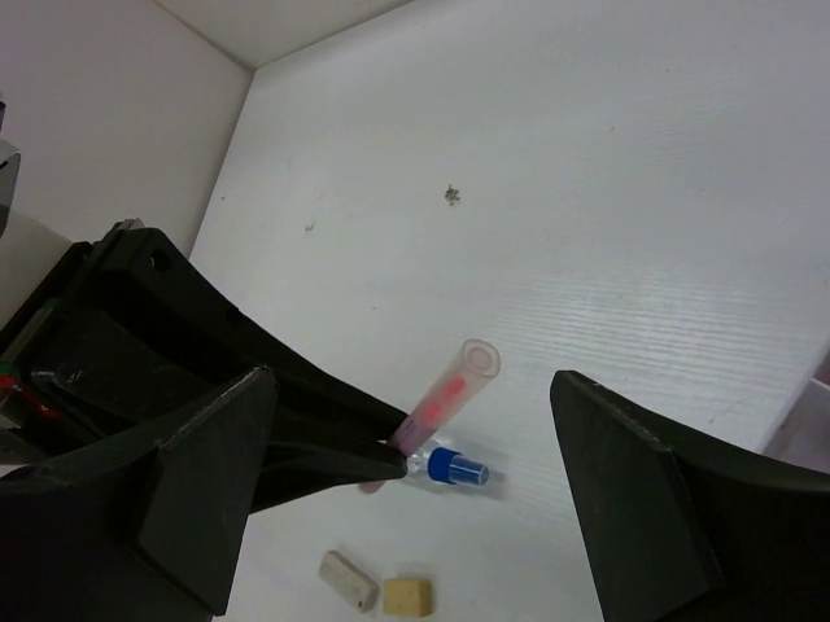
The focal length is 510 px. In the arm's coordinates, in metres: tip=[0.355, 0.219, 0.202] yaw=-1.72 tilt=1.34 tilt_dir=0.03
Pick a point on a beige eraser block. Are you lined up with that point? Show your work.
Beige eraser block: at (407, 596)
Going straight down, the gripper lands at: (469, 401)
Error right in the picture: about -0.157 m
Error up in the picture: about -0.077 m
Picture right, in the arm's axes = (cos(yaw), sin(yaw)) = (cos(-1.72), sin(-1.72)) = (-0.149, -0.989)
Picture up, in the arm's axes = (-sin(yaw), cos(yaw)) = (0.989, -0.149)
Move = error right * picture right + error up * picture up = -0.157 * (-0.149, -0.989) + (-0.077) * (0.989, -0.149) = (-0.053, 0.167) m
Target = tip + move = (0.355, 0.219) + (-0.053, 0.167) = (0.302, 0.386) m
Length of the move = sqrt((-0.053)^2 + 0.167^2) = 0.175 m
Lined up (within 0.02 m)? 0.175 >= 0.02, so no
